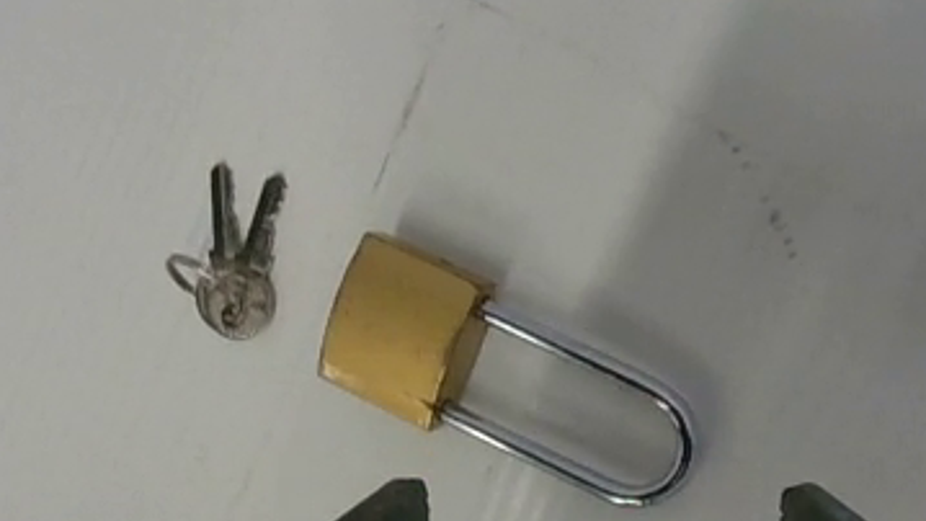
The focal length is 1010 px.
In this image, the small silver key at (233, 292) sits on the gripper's left.
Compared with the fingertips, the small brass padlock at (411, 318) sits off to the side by 0.04m to the left.
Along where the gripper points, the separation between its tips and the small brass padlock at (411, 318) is 0.05m.
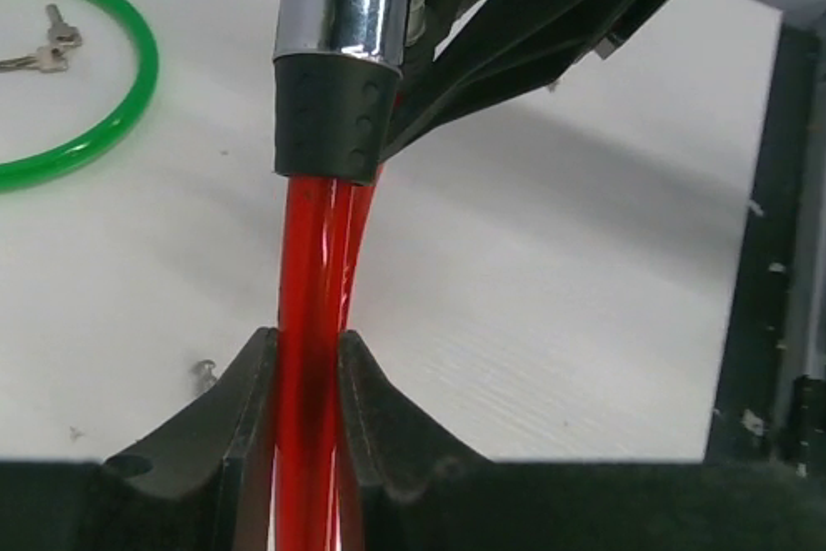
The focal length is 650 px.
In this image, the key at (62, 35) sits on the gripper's left.
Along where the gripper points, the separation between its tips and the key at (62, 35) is 0.28m.
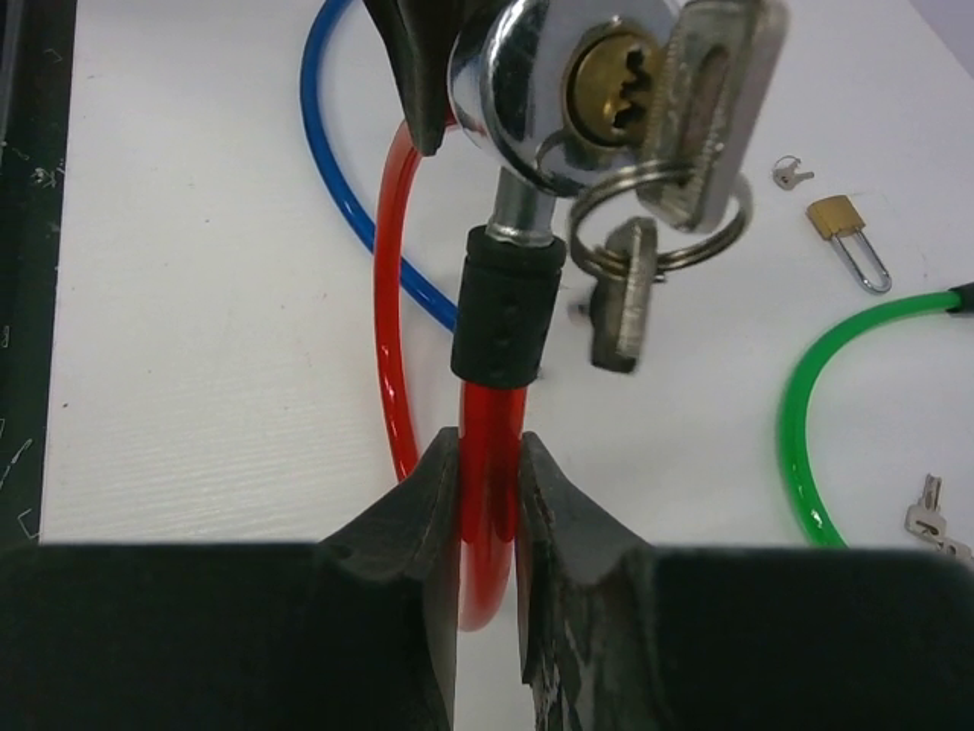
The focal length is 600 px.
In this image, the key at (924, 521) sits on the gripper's right.
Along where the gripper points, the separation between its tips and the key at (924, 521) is 0.06m.
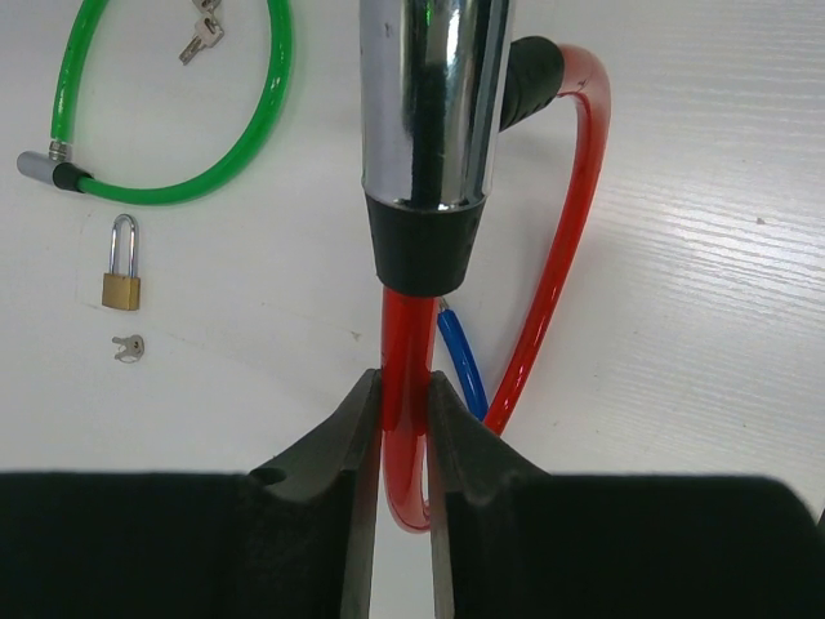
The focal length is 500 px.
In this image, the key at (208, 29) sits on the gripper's left.
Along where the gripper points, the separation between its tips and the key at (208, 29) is 0.28m.
